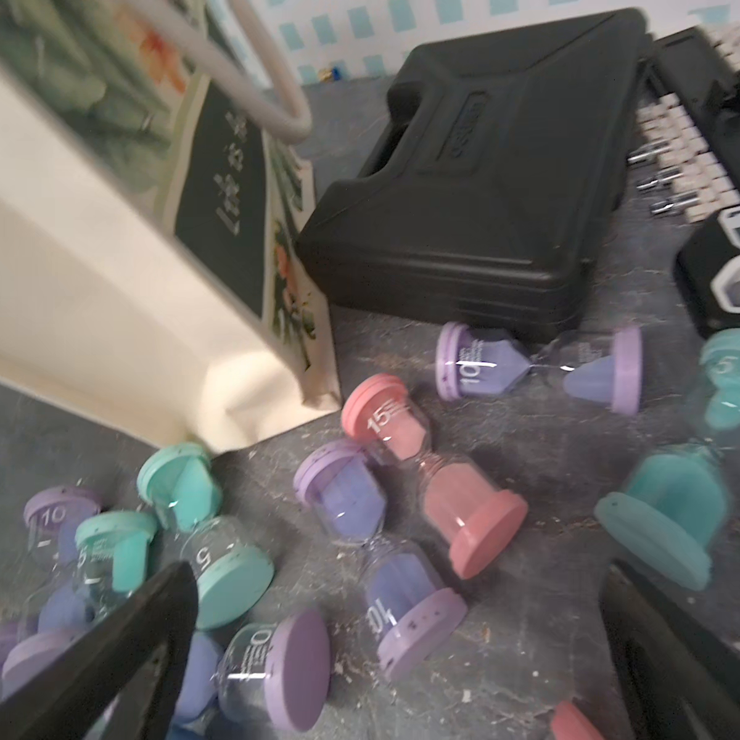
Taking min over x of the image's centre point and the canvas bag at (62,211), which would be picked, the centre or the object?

the object

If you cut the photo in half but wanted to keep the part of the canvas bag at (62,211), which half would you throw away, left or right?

right

